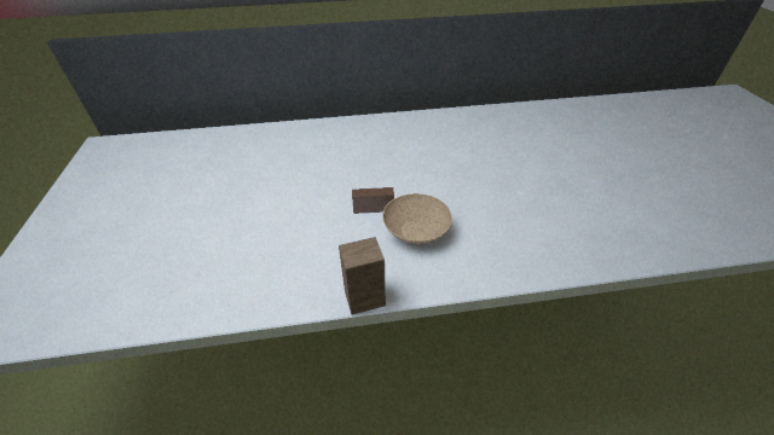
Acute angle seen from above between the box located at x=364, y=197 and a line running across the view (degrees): 4 degrees
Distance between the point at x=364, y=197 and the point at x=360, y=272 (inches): 8.9 inches
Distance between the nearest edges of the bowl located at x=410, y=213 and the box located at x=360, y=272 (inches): 3.0 inches
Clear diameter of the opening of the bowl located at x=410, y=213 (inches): 4.7 inches
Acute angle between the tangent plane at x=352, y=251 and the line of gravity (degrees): 90 degrees
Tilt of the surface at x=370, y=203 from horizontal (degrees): 90 degrees
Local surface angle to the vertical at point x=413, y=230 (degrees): 90 degrees
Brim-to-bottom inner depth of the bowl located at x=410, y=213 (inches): 1.5 inches
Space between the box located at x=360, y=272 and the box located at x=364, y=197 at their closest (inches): 6.6 inches
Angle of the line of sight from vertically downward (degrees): 47 degrees
